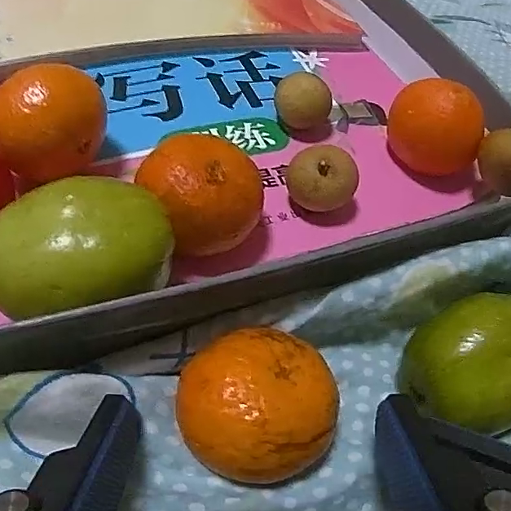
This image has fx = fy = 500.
Query: Would the NumPy slice img[:, img.shape[1] // 2:] include the part of the grey box tray seen at (134, 328)?
Result: No
Query: If someone viewed this photo upside down, would the orange mandarin seen at (256, 404) look higher than the green fruit seen at (77, 246) to them?
Result: Yes
Query: If this photo were flipped vertically, which side of the orange mandarin seen at (256, 404) would the green fruit seen at (77, 246) appear on, right or left?
Result: Left
Query: Which arrow key, left or right, moves a cursor on this image from the green fruit seen at (77, 246) toward the orange mandarin seen at (256, 404)?
Result: Right
Query: If this photo were cut into a left photo and a right photo, which one, right or left, would the grey box tray seen at (134, 328) mostly be missing from?
Result: Right
